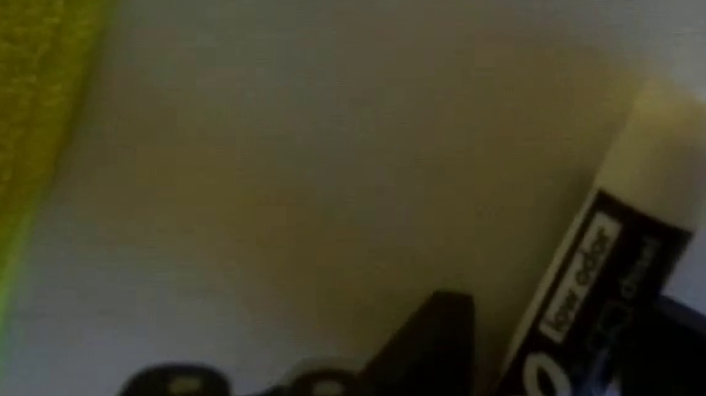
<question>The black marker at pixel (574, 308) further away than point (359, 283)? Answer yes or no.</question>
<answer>no</answer>
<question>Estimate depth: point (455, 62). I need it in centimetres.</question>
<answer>15.0 cm</answer>
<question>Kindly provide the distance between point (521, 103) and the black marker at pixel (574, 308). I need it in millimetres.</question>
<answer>35 mm</answer>
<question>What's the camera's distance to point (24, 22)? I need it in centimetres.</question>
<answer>15.2 cm</answer>
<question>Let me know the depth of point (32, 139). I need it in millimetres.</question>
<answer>157 mm</answer>
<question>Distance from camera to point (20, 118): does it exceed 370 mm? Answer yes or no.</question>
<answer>no</answer>
